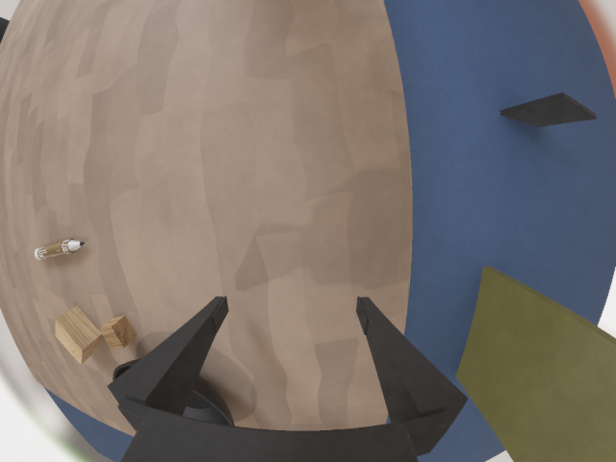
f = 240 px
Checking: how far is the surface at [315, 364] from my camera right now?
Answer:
I'd estimate 0.185 meters.
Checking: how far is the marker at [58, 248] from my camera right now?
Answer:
I'd estimate 0.148 meters.
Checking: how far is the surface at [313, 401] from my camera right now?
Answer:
I'd estimate 0.195 meters.
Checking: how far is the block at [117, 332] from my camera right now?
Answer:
I'd estimate 0.158 meters.
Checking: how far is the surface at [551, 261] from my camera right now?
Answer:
I'd estimate 1.168 meters.
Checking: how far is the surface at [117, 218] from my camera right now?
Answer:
I'd estimate 0.158 meters.
